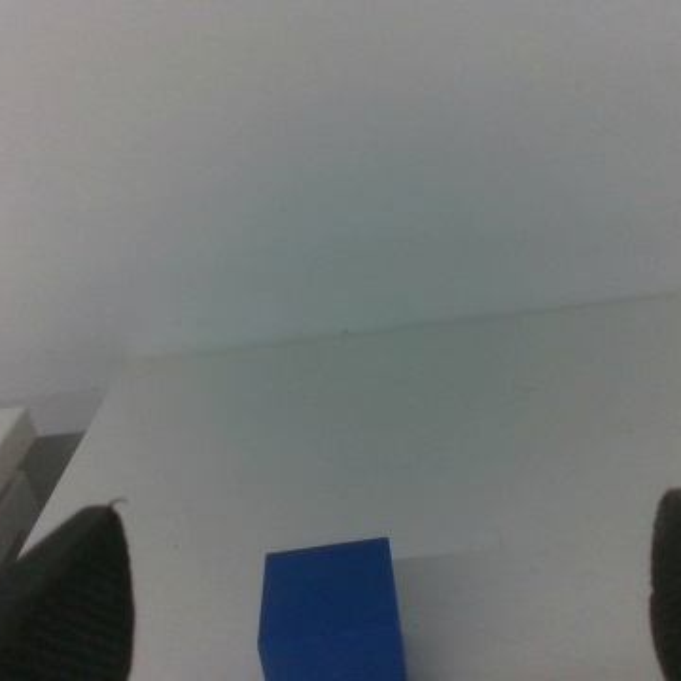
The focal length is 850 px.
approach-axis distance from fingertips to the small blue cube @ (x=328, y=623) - 0.15 meters.
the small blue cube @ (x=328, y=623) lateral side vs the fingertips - Left.
